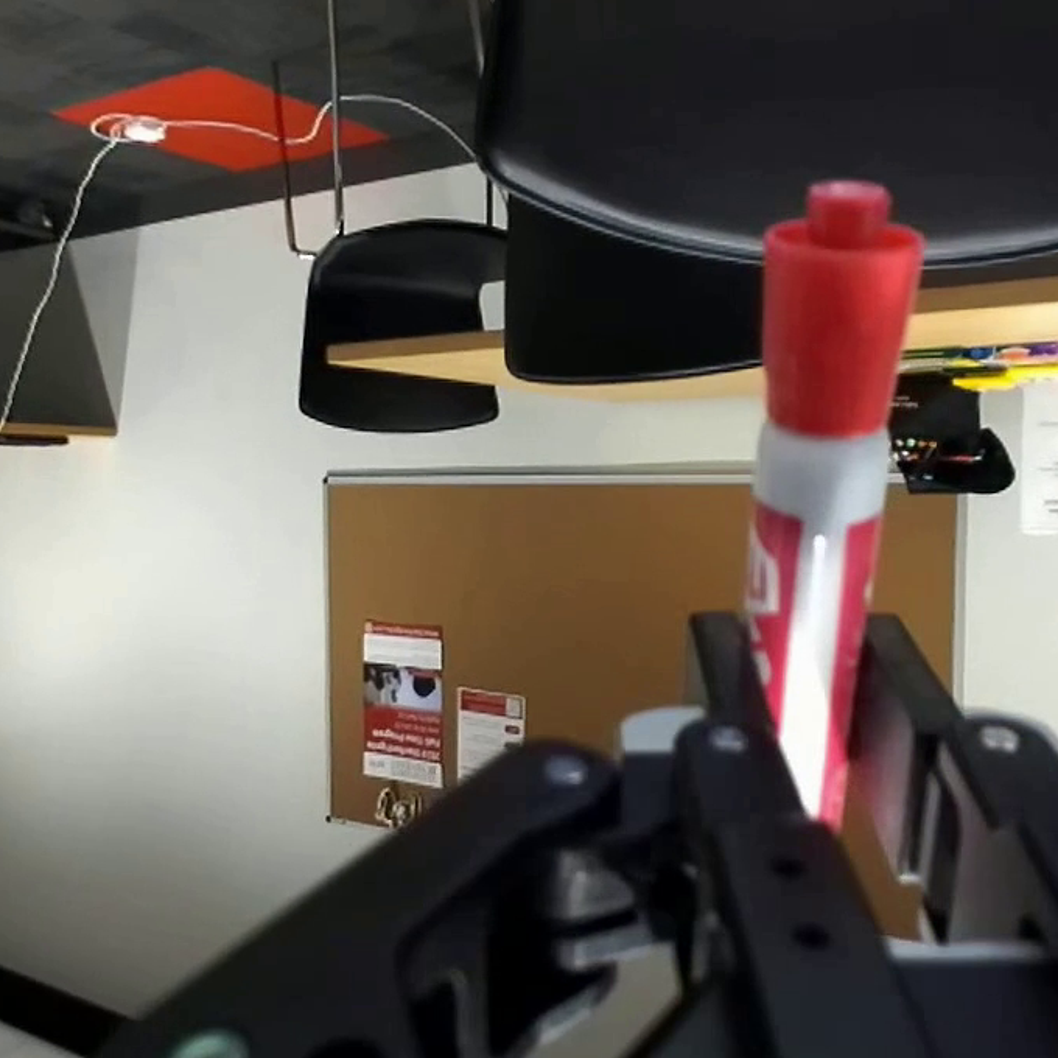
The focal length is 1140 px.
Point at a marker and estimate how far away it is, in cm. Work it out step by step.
Pixel: (826, 469)
Edges: (752, 492), (885, 511)
Size in the image = sqrt((885 - 752)^2 + (511 - 492)^2) = 134 px
Real size: about 1.7 cm
Distance = focal length * real size / size in the image = 1140 * 1.7 / 134 = 14.5 cm
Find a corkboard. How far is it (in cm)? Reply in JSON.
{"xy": [514, 590], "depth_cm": 293.9}
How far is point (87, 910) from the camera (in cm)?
400.6
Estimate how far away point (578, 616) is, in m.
2.835
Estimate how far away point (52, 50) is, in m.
2.424
